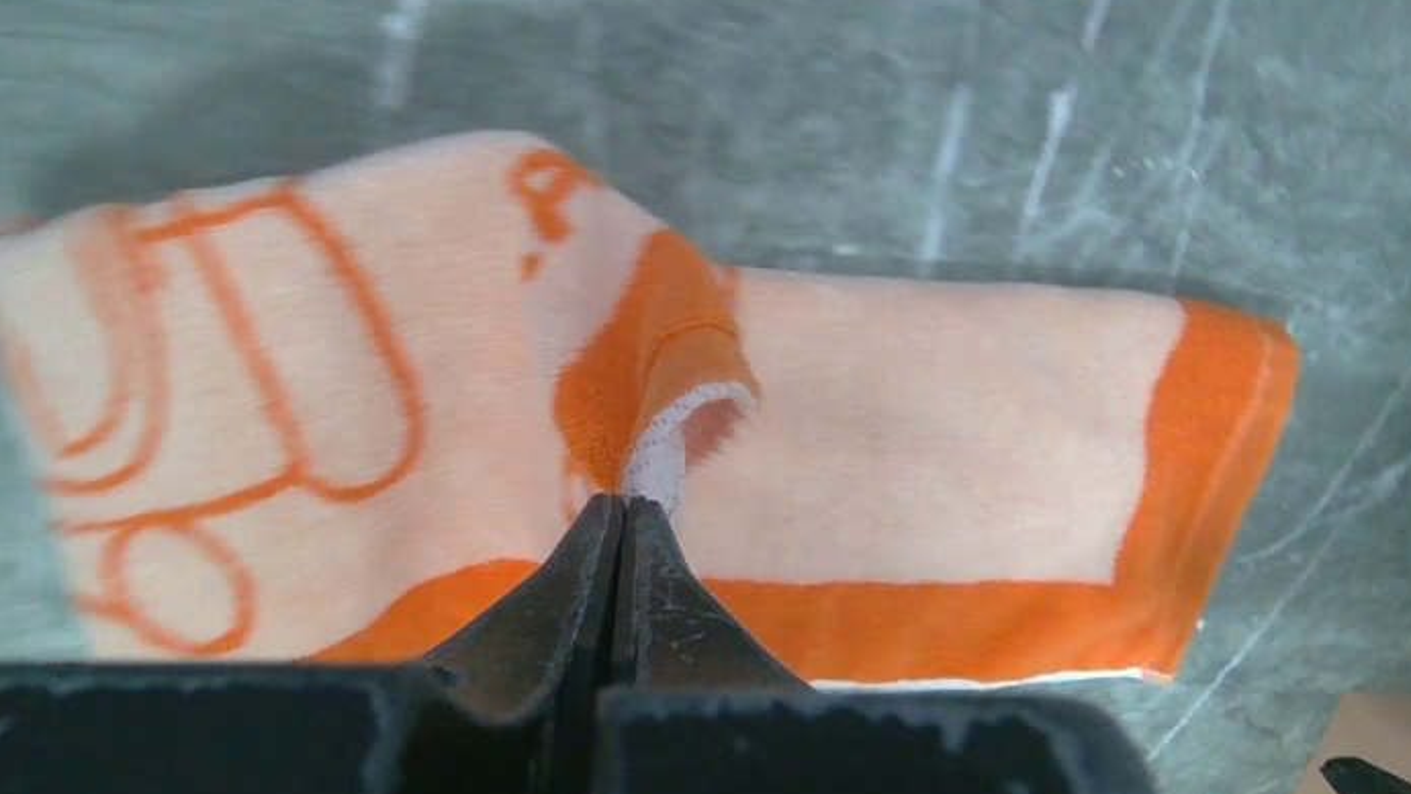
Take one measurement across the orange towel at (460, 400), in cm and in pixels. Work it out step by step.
Actual size ≈ 44.8 cm
Opposite edges: (6, 384), (1279, 429)
Apparent size = sqrt((1279 - 6)^2 + (429 - 384)^2) = 1274 px
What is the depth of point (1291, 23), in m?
0.323
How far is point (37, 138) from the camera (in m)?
0.250
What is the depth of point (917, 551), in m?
0.349
